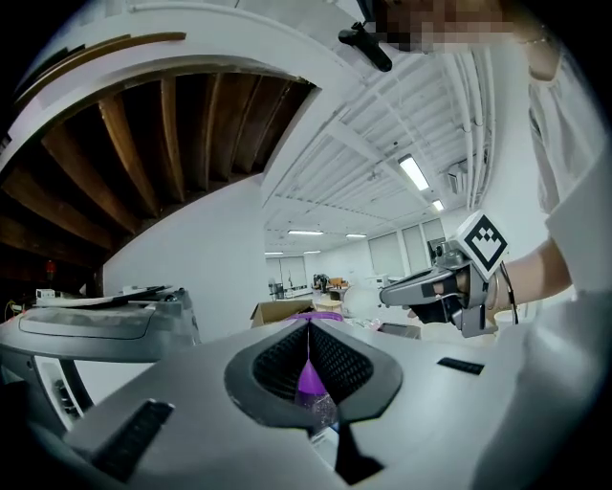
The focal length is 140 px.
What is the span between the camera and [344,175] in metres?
2.252

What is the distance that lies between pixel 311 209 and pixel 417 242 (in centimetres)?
427.3

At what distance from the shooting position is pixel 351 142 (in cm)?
134.6

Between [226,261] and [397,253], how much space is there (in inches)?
215.33

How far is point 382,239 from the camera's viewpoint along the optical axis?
520.8 cm

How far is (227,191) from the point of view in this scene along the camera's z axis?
1.514 metres

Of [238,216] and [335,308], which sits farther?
[335,308]

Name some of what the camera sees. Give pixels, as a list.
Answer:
- purple bowl (308, 378)

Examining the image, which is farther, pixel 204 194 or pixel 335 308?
pixel 335 308

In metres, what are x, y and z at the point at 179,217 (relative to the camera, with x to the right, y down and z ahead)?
(-1.265, -0.273, 1.157)

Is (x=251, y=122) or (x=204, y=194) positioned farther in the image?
(x=204, y=194)

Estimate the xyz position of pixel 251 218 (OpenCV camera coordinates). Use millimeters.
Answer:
(-670, -327, 1711)

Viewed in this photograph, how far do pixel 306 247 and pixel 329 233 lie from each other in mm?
973

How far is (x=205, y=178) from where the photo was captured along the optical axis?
1.134m

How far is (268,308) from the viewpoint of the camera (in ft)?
3.559

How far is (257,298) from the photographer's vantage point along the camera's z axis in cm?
160.1

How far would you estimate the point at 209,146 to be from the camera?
895 millimetres

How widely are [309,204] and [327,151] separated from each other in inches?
55.83
